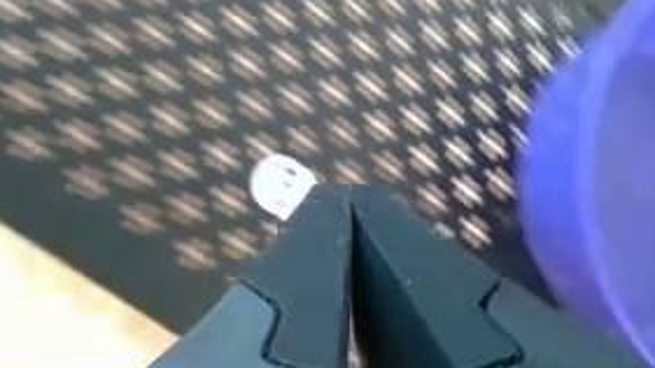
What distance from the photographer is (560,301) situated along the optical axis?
220 millimetres

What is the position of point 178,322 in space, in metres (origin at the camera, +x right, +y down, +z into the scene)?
(-0.037, 0.034, 0.190)

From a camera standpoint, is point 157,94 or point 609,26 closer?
point 157,94

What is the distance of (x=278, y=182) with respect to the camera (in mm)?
200

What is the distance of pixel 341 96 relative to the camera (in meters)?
0.207

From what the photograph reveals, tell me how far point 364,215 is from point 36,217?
0.364 feet

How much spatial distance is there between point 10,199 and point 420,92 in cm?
11.2

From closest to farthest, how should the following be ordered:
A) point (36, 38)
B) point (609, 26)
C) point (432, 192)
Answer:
point (36, 38), point (432, 192), point (609, 26)

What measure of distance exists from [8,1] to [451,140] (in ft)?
0.406

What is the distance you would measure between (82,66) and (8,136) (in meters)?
0.024

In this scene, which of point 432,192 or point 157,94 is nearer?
point 157,94

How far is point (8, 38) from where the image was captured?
175 millimetres

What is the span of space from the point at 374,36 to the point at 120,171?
7.9 centimetres

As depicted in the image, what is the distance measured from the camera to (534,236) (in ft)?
0.718

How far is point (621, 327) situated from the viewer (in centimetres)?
19.0

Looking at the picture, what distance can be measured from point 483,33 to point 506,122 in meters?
0.027

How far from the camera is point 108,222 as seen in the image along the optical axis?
18.4cm

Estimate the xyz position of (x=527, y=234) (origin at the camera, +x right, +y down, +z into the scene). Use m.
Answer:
(0.057, 0.014, 0.222)

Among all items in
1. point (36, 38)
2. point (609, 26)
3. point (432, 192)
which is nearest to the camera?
point (36, 38)

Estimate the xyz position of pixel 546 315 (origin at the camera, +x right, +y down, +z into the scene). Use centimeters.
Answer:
(2.0, 1.2, 7.1)

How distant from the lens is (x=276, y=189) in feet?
0.655

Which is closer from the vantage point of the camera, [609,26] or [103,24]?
[103,24]

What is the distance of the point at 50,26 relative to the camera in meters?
0.179
